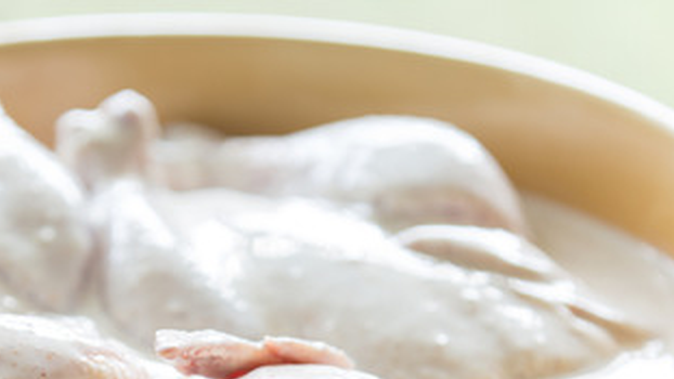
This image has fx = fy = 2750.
From where the picture was taken, the raw chicken at (323, 271) is about 57.6 cm away.
Of the two, the surface at (545, 345) and the surface at (211, 170), the one nearest the camera is the surface at (545, 345).
The surface at (642, 137) has a depth from the camera of 61.9 cm.
